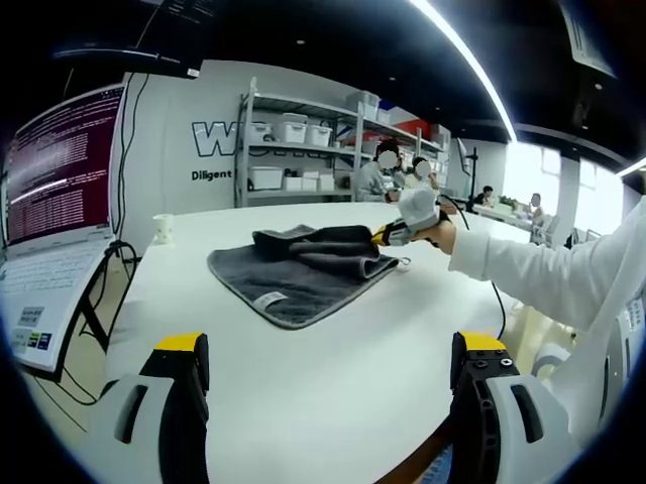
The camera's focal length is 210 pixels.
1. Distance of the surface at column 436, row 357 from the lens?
roughly 22.8 cm
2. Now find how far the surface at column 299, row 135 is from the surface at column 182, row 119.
roughly 151.5 cm
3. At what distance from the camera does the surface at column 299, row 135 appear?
roughly 218.0 cm
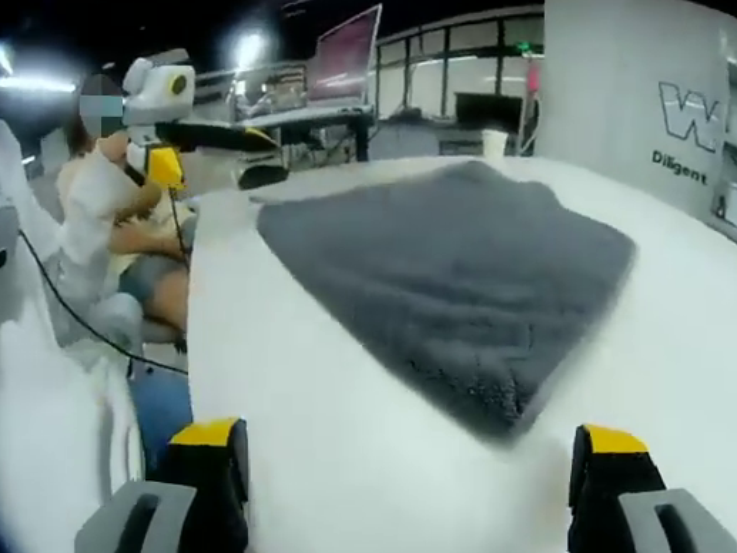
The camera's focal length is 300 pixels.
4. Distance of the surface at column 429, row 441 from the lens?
roughly 11.8 cm
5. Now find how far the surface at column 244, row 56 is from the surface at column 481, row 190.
roughly 560.6 cm
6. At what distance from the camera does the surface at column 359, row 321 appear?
roughly 18.2 cm
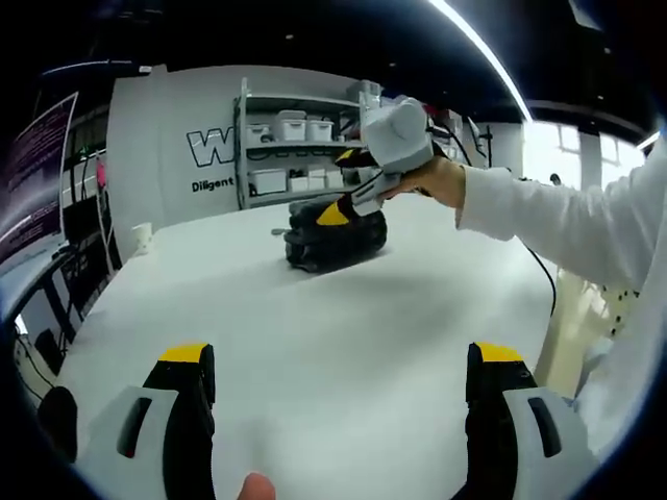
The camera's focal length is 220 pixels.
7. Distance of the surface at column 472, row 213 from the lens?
roughly 22.9 cm
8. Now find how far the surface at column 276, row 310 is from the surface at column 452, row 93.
roughly 497.7 cm
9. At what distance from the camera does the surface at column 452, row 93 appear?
roughly 316.1 cm
